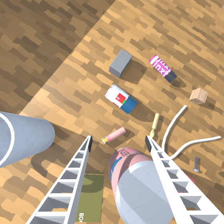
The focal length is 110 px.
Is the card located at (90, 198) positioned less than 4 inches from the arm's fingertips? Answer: No.
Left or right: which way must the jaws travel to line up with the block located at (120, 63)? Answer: Right for the block located at (120, 63).
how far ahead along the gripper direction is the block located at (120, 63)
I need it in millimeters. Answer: 152 millimeters or so.
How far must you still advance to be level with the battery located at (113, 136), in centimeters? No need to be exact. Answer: 7 centimeters along the approach axis.
